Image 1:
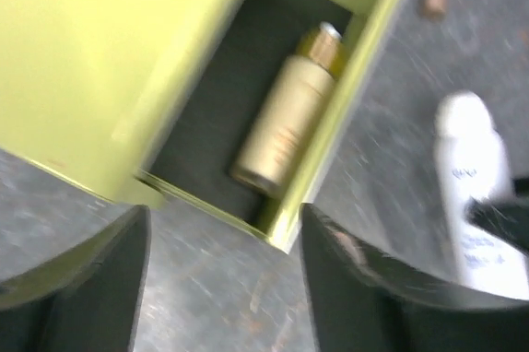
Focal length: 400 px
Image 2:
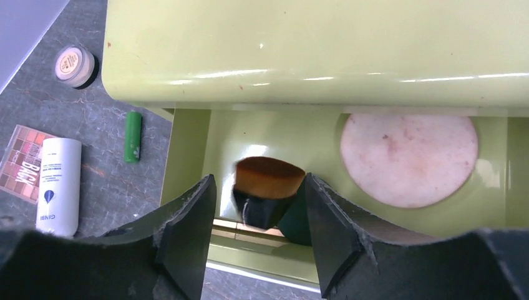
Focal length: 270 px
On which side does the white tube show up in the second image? Left.
